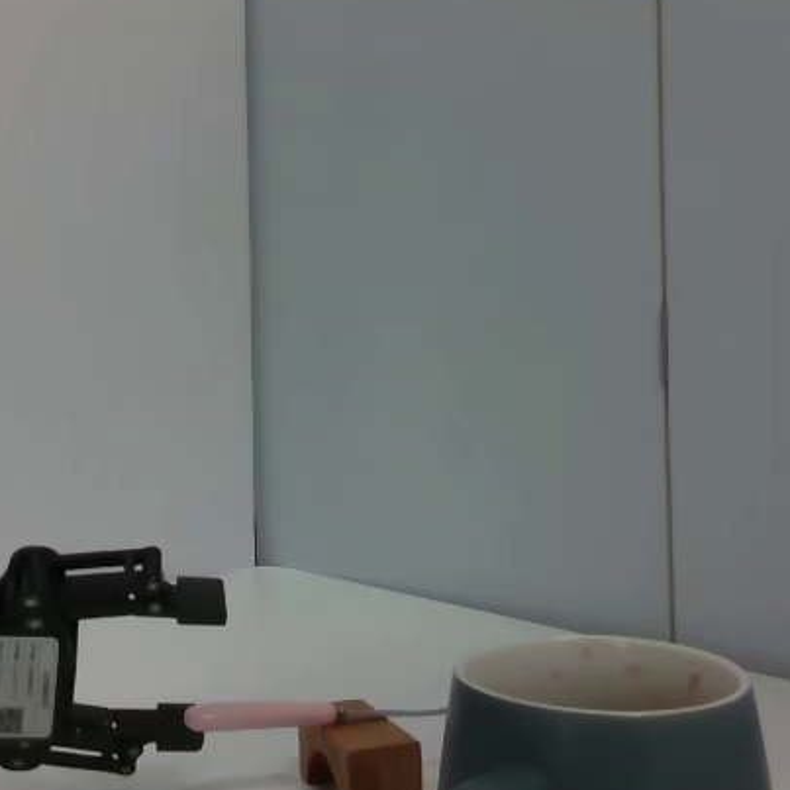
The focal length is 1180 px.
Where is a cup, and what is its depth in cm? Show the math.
Pixel: (585, 743)
Edge pixels: (445, 743), (761, 743)
Size in the image = 761 - 445 = 316 px
Real size ≈ 7.1 cm
Distance from the camera = focal length · real size / size in the image = 1180 · 7.1 / 316 = 26.5 cm
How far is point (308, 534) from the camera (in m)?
0.96
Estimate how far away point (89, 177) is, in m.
0.91
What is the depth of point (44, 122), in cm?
88.6
